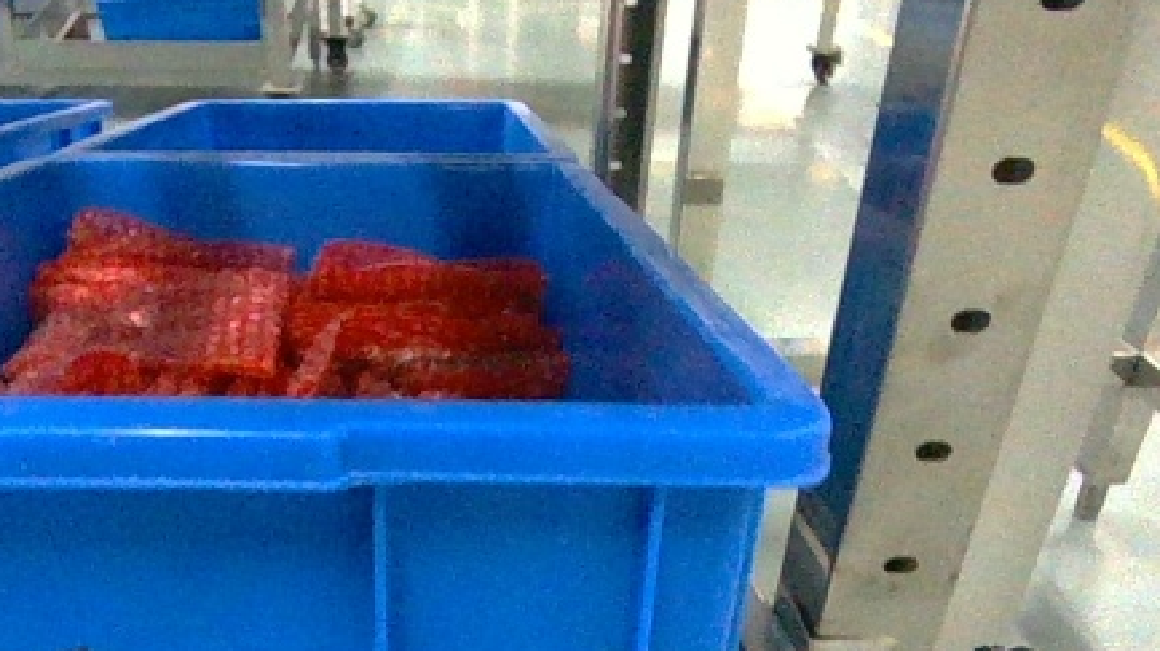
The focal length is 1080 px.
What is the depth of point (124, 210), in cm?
68.4
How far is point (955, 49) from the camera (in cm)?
30.4
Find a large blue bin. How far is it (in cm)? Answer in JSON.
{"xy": [202, 124], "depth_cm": 108.6}
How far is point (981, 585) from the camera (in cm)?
43.0
